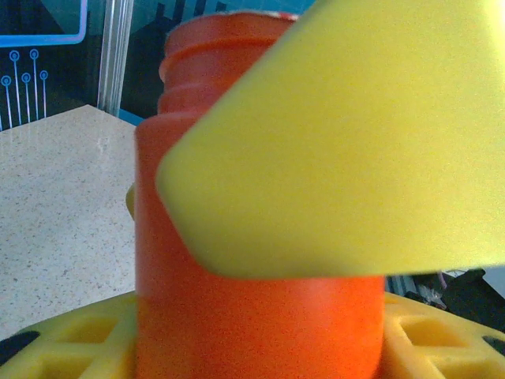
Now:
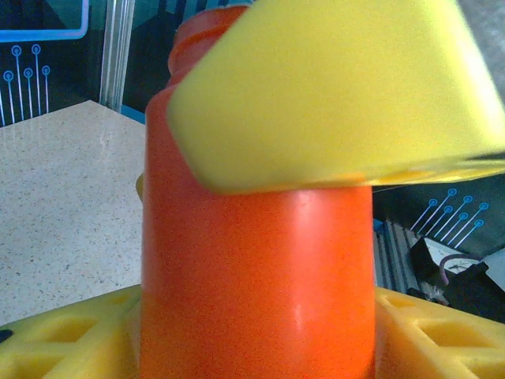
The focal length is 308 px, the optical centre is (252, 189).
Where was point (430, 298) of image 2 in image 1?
[428, 301]
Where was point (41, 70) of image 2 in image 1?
[39, 75]
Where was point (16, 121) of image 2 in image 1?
[13, 125]
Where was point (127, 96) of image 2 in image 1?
[125, 100]
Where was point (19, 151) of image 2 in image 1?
[16, 156]
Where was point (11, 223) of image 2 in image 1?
[8, 229]
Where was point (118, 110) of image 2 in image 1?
[116, 114]
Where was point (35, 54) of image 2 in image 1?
[33, 58]
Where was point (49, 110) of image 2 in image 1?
[46, 115]
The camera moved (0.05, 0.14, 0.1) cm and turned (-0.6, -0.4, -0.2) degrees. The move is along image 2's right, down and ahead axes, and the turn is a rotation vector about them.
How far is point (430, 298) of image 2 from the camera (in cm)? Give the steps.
In image 1: (428, 301)
Lens distortion: small
Without the rotation = (428, 301) rotated by (0.6, 0.4, 0.2) degrees = (430, 298)
Parallax in x = 430 - 430 = 0 px, too small to triangulate
Depth by eye ~ 54.2 cm
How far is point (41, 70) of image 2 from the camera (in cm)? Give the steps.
In image 1: (39, 75)
Lens distortion: small
Without the rotation = (39, 75) rotated by (0.6, 0.4, 0.2) degrees = (42, 71)
Parallax in x = 42 - 41 = 1 px, too small to triangulate
Depth by eye ~ 55.3 cm
